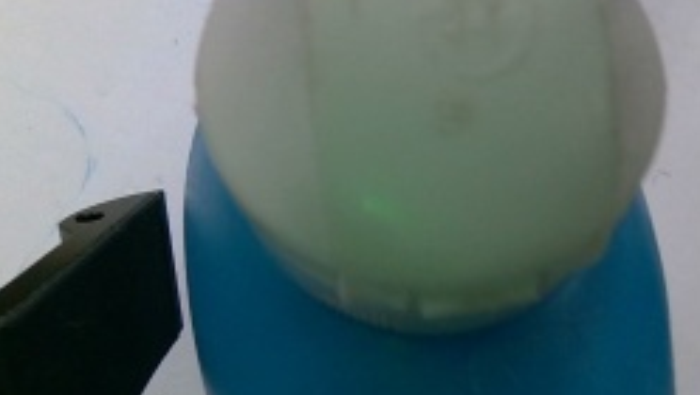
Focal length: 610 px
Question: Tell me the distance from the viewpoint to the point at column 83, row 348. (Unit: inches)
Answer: Its depth is about 3.1 in.

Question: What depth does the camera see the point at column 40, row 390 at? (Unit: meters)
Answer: Maybe 0.070 m.

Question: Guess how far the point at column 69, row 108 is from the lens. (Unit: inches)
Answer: The camera is 10.6 in from the point at column 69, row 108.

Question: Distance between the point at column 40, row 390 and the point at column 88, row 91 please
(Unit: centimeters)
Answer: They're about 22.6 cm apart.

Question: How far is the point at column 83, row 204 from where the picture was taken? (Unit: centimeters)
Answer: 25.1 cm, roughly.

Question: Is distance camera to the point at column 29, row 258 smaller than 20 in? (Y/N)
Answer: Y

